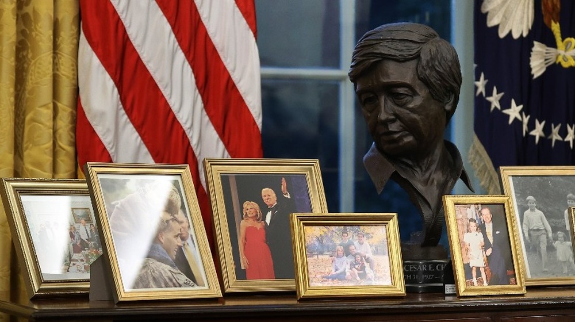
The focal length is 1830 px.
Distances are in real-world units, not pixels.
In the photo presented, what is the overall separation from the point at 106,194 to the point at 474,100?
9.22ft

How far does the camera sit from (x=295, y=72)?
20.4 feet

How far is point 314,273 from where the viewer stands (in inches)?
151

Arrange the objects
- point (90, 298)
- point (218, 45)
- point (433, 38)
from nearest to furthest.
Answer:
1. point (90, 298)
2. point (433, 38)
3. point (218, 45)

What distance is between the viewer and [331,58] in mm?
6293

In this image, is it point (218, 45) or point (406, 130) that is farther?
point (218, 45)

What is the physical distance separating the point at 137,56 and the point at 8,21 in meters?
0.51

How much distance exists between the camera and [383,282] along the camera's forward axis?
3.94 meters

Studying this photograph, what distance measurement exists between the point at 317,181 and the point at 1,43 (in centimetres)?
113

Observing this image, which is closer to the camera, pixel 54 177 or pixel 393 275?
pixel 393 275

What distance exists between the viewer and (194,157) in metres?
5.48

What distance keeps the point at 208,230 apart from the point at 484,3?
4.63ft

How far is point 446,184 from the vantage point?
4410 mm

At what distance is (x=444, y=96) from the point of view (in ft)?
14.5

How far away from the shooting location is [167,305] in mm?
3545

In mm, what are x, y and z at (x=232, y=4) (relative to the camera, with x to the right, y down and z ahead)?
(-170, -486, 5668)

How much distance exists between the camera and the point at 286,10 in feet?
20.6

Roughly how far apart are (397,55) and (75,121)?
126 cm

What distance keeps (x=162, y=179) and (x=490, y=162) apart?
8.02ft

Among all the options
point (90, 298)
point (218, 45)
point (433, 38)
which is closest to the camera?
point (90, 298)

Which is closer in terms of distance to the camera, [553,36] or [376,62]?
[376,62]

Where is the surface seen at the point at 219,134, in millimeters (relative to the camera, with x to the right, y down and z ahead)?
(-206, -81, 5566)

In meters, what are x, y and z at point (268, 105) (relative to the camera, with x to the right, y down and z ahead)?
(-0.07, -0.19, 6.22)
